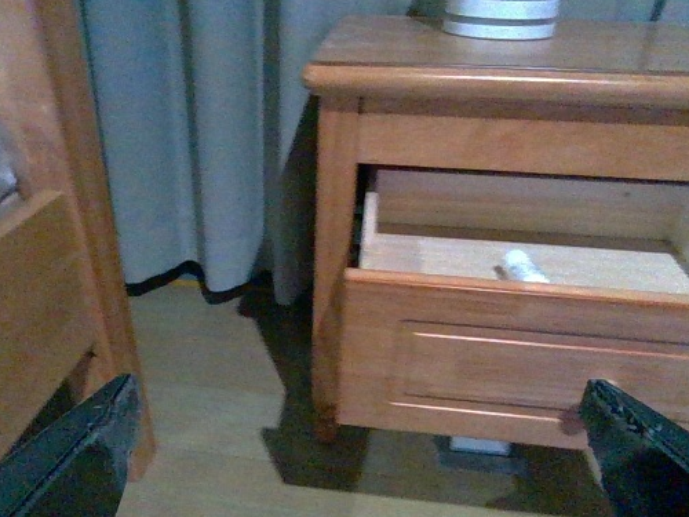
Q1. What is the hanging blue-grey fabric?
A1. Curtain

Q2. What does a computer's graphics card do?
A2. Renders images for the display

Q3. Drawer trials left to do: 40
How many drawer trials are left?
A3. 40 trials

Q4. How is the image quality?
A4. The photo is dim and somewhat soft and grainy.

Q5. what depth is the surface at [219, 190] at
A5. About 89.0cm

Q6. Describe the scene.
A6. A wooden cabinet stands on a wood-look floor with its drawer pulled open and a small white cylindrical item inside. A blue-grey curtain hangs behind it, and part of another piece of wooden furniture is at the left. Dark gripper fingers show at the lower edges.

